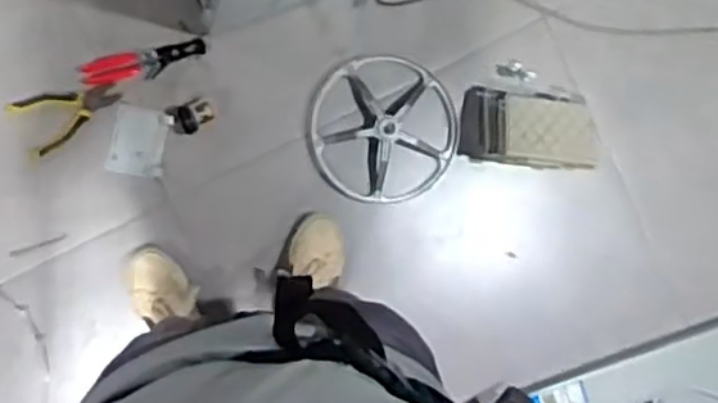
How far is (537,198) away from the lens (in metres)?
1.598

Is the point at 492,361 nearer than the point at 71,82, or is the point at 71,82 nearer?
the point at 71,82

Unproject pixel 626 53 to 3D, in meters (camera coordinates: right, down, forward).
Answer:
(0.497, -0.279, 1.644)

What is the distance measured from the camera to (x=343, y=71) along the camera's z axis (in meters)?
1.508

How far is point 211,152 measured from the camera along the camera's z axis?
145.4 centimetres

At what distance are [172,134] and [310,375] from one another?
960 millimetres

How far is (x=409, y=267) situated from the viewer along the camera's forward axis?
154.4 cm

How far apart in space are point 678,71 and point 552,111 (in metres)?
0.336

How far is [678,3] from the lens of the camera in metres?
1.628

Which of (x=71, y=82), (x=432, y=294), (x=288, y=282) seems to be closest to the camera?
(x=288, y=282)

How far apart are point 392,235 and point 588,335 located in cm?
45.3

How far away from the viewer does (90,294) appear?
1408 mm

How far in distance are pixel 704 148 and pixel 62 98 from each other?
3.995 feet

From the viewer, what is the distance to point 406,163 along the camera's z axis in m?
1.508

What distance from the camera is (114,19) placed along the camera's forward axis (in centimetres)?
142.6

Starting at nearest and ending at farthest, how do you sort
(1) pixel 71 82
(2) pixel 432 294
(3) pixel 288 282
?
(3) pixel 288 282, (1) pixel 71 82, (2) pixel 432 294

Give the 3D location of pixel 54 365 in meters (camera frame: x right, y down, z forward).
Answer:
(-0.516, 0.279, 1.379)

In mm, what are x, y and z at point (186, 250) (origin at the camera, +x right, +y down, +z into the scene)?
(-302, 87, 1450)

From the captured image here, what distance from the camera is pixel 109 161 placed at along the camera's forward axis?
1423mm

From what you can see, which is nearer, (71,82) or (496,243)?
(71,82)

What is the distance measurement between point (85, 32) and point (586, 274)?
1027 mm

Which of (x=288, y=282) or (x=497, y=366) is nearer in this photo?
(x=288, y=282)

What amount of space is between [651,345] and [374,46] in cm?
77.5
